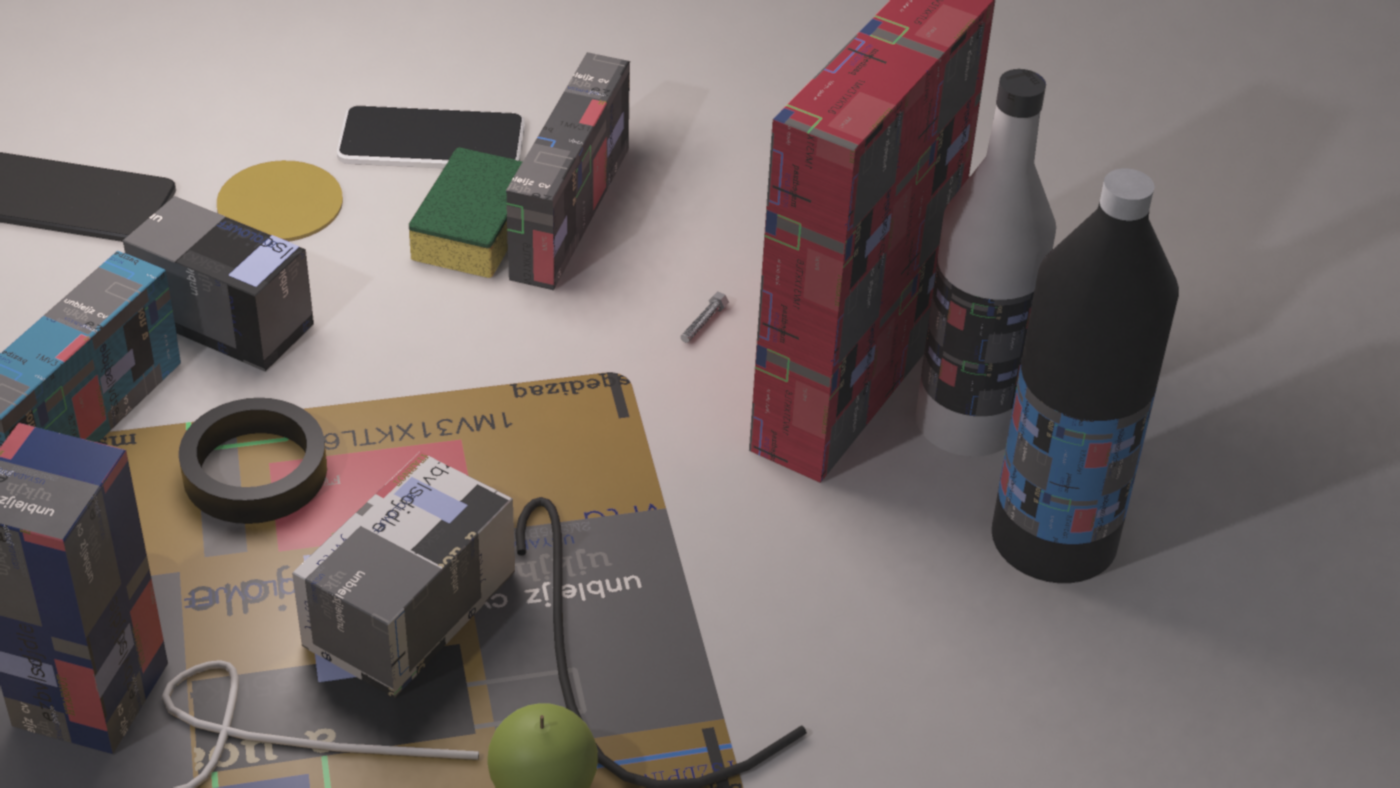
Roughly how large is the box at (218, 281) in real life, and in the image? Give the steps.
Actual size ≈ 14.9 cm
Endpoints: (123, 240), (313, 322)
Size in pixels = sqrt((313 - 123)^2 + (322 - 240)^2) = 207 px
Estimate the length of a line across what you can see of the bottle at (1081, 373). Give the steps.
Actual size ≈ 8.6 cm
Endpoints: (1022, 359), (1155, 391)
Size in pixels = sqrt((1155 - 1022)^2 + (391 - 359)^2) = 137 px
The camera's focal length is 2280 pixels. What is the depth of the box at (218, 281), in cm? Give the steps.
Depth = focal length * actual size / size in pixels = 2280 * 14.9 / 207 = 164.1 cm
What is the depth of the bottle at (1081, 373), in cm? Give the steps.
Depth = focal length * actual size / size in pixels = 2280 * 8.6 / 137 = 143.1 cm
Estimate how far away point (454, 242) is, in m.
1.74
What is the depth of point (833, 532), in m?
1.57
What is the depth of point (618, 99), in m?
1.80
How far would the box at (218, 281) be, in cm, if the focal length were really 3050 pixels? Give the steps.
Depth = focal length * actual size / size in pixels = 3050 * 14.9 / 207 = 219.5 cm
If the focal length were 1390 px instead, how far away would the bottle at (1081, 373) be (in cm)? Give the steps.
Depth = focal length * actual size / size in pixels = 1390 * 8.6 / 137 = 87.3 cm
